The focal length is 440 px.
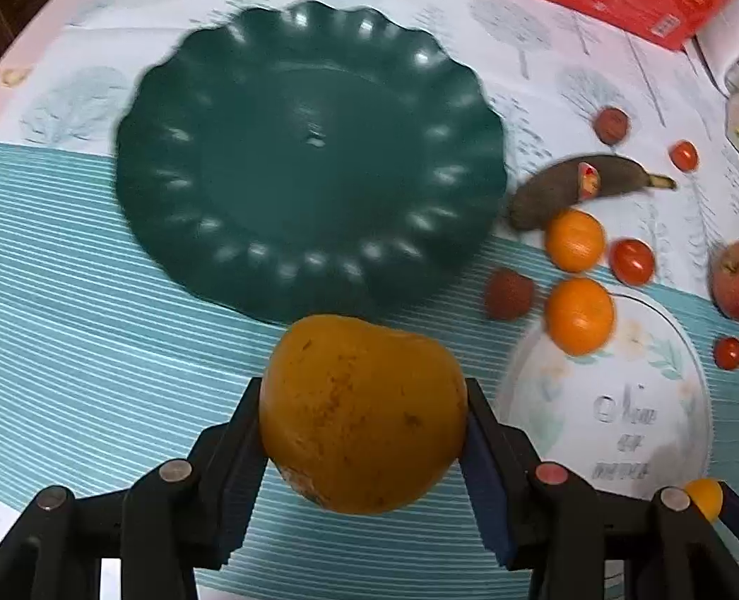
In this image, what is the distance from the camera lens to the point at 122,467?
0.619ft

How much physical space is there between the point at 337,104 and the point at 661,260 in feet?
0.891

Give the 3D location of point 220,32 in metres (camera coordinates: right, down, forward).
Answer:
(-0.104, -0.188, 0.250)

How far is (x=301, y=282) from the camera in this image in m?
0.219

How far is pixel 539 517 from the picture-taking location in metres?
0.068

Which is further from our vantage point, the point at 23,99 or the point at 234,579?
the point at 23,99

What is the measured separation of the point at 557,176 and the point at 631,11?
0.335 m

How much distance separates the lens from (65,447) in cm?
18.4

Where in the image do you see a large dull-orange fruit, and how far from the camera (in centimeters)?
(360, 409), 8.7 centimeters

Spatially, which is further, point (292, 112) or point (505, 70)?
point (505, 70)

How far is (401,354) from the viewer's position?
94 mm

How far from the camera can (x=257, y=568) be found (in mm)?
187

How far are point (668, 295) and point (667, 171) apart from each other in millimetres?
128

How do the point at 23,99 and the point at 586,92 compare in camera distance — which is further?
the point at 586,92

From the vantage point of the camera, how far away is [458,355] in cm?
23.7

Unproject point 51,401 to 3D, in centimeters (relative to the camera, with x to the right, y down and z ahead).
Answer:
(-17.5, 5.9, 19.0)

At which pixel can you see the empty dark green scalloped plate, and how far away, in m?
[310, 155], 0.252 m

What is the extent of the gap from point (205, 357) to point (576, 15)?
502mm

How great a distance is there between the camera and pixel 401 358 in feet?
0.306
